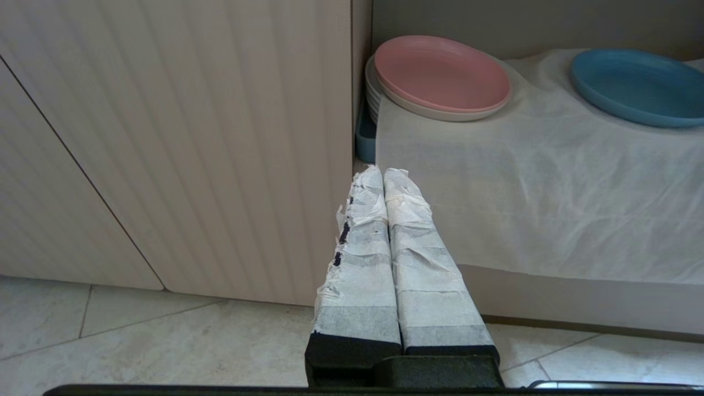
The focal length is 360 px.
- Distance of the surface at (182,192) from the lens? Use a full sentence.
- The range from the camera to the surface at (182,192) is 534 mm.
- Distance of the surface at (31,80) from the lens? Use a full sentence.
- The range from the camera to the surface at (31,80) is 422 mm.
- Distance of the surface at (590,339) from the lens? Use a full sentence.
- The range from the camera to the surface at (590,339) is 745 mm.
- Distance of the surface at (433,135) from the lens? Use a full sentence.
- The range from the camera to the surface at (433,135) is 470 mm.
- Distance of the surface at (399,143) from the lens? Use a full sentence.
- The range from the camera to the surface at (399,143) is 476 mm.
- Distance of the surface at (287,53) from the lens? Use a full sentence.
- The range from the camera to the surface at (287,53) is 366 mm.
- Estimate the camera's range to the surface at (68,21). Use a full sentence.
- The depth at the surface at (68,21) is 366 mm.
